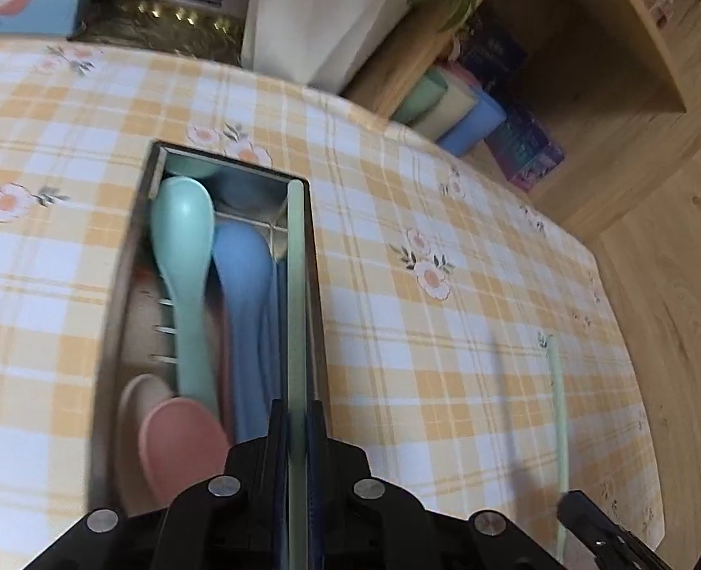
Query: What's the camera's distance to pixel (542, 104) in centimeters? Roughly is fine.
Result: 67cm
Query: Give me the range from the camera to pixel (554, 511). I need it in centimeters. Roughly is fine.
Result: 27cm
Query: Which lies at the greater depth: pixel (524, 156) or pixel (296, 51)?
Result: Pixel (524, 156)
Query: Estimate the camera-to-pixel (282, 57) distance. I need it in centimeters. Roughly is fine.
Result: 35cm
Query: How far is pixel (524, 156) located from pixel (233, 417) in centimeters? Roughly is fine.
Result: 67cm
